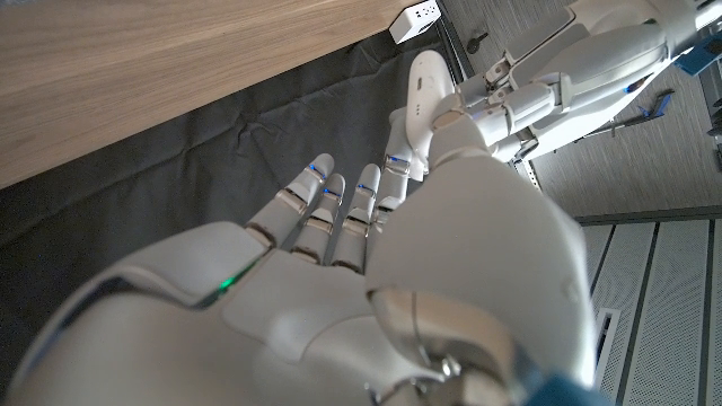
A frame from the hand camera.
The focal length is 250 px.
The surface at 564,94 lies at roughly 0.156 m from the camera.
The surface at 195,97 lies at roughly 0.413 m from the camera.
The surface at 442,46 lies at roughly 0.903 m from the camera.
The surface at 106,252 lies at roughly 0.378 m from the camera.
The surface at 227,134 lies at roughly 0.480 m from the camera.
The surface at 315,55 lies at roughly 0.555 m from the camera.
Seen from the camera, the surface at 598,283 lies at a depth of 1.423 m.
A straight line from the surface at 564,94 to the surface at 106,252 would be 0.573 m long.
